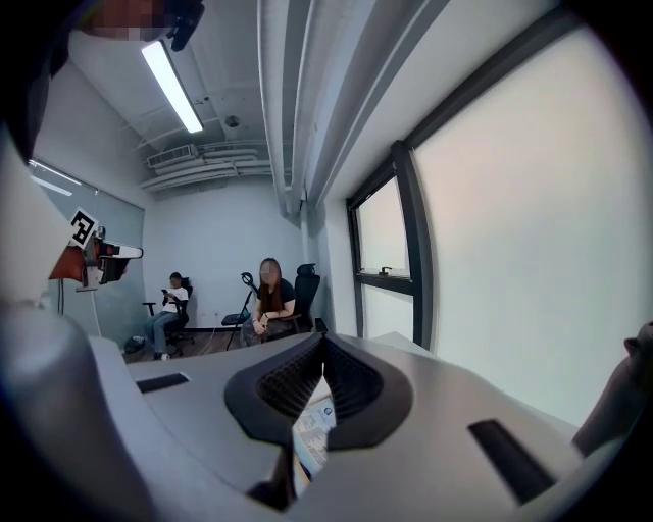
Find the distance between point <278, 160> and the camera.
approx. 115.2 centimeters
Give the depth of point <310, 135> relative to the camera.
approx. 89.4 centimeters
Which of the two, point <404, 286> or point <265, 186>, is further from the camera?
point <265, 186>
